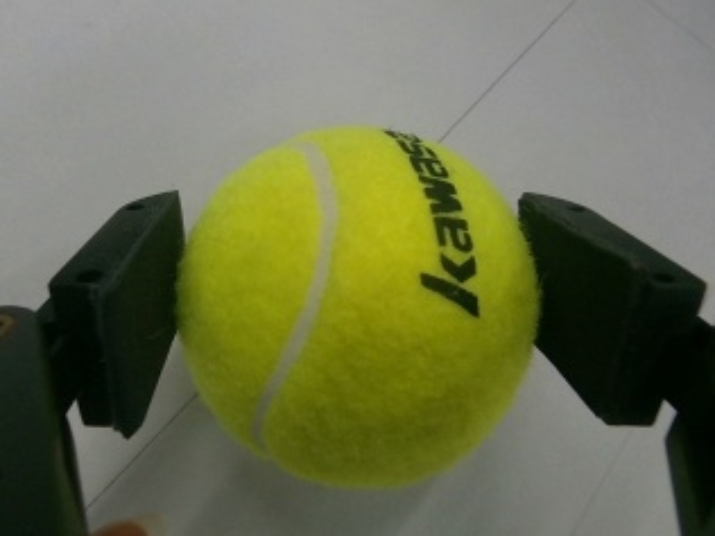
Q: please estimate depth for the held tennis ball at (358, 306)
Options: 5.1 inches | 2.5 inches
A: 2.5 inches
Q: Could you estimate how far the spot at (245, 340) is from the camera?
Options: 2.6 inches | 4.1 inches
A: 2.6 inches
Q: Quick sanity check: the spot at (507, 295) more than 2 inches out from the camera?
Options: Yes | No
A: Yes
